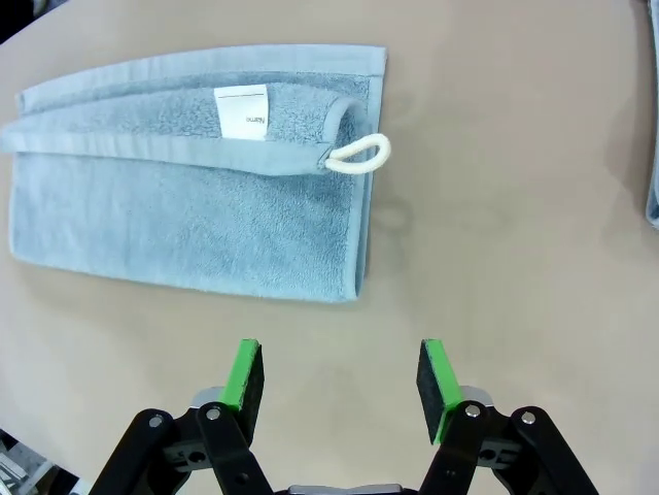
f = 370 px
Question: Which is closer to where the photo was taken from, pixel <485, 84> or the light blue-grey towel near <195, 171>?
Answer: pixel <485, 84>

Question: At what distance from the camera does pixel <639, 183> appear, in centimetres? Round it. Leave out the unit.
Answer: 18

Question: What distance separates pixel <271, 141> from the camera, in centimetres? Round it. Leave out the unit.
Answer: 20

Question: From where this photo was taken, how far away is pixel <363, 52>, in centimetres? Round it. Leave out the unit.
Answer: 20

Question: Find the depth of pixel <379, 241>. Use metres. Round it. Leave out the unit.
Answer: 0.23

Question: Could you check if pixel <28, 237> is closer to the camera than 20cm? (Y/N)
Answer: N

